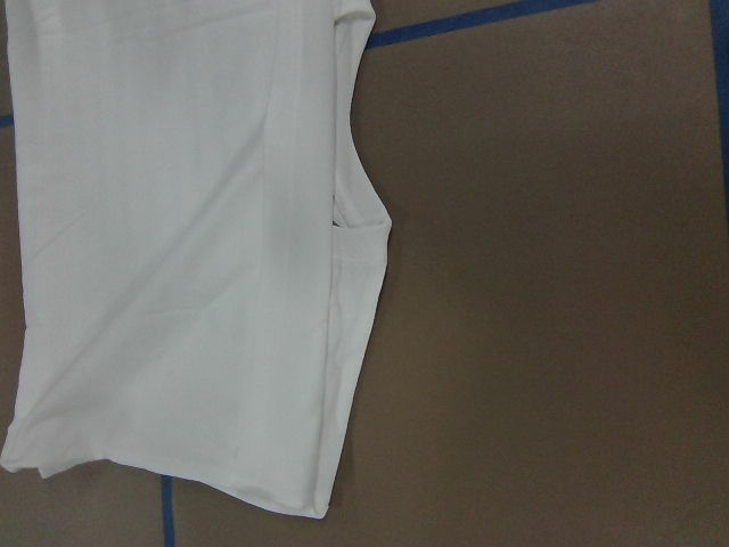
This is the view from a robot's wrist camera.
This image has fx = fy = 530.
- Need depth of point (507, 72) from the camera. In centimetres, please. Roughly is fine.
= 34
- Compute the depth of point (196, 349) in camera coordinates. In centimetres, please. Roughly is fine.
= 40
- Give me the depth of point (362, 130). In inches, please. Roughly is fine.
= 14
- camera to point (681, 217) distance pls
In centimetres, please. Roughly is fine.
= 30
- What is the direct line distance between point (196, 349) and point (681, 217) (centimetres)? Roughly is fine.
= 34
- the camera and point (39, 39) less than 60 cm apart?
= Yes.
